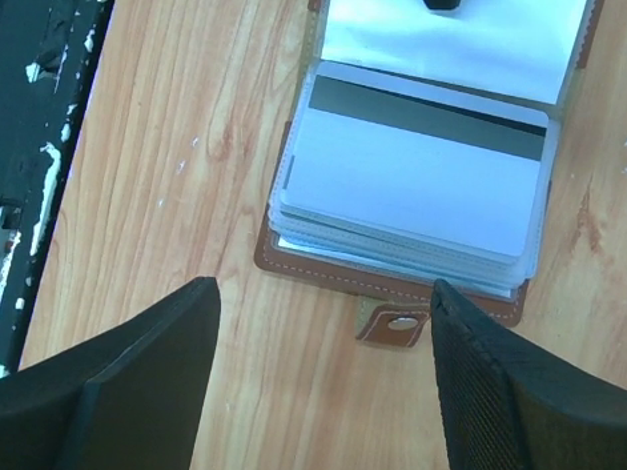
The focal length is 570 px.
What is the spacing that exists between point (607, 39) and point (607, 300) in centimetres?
10.1

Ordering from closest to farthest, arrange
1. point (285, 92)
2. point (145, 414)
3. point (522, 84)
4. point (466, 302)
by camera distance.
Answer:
point (145, 414) → point (466, 302) → point (522, 84) → point (285, 92)

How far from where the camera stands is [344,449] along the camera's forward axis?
22.4 cm

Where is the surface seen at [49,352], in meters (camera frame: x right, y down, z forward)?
(-0.104, 0.046, 0.234)

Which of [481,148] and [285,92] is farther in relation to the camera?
[285,92]

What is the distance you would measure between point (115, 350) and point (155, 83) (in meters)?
0.156

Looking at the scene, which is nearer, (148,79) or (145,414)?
(145,414)

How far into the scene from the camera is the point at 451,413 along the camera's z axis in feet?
0.371

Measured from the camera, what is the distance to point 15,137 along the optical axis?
0.234 meters

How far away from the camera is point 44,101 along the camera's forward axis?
23.3 cm

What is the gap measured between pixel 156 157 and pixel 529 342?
0.562 feet

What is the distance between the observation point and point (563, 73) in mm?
198

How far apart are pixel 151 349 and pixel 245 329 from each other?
0.127m

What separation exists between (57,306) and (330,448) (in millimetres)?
121

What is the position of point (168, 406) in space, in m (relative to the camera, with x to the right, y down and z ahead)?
(-0.027, 0.032, 0.110)

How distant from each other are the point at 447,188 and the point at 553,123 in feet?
0.151

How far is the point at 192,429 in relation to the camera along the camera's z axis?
129 millimetres

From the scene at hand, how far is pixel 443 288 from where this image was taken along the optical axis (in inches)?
5.33

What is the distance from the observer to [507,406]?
0.076m

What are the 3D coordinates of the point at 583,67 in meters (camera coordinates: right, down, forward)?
(0.105, -0.065, 0.214)

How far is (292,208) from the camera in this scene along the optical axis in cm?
20.4

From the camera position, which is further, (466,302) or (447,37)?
(447,37)

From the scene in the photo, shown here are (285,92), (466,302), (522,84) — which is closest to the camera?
(466,302)
